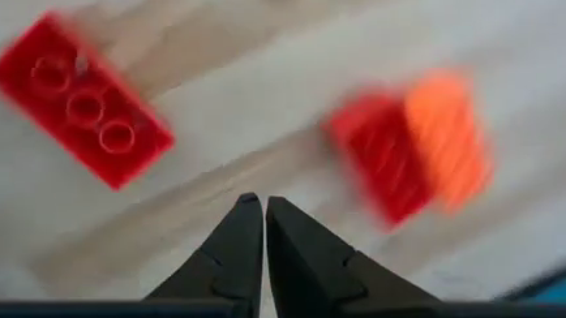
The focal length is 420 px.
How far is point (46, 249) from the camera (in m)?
0.194
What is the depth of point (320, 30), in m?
0.182
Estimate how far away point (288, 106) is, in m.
0.193
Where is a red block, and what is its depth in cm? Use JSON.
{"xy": [78, 115], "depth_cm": 15.4}
